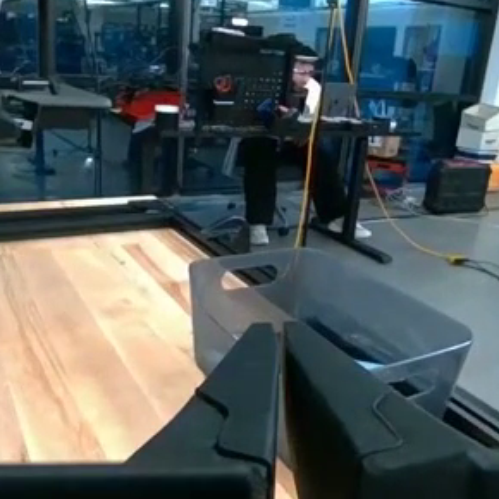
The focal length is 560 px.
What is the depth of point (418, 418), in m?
0.067
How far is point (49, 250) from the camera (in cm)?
70.2
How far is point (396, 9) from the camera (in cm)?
476.8
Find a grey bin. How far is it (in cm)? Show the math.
Pixel: (406, 341)
Edge pixels: (191, 299), (467, 349)
Size in pixels = sqrt((467 - 191)**2 + (349 - 299)**2) = 280 px
Actual size ~ 20.6 cm
Depth = focal length * actual size / size in pixels = 560 * 20.6 / 280 = 41.2 cm
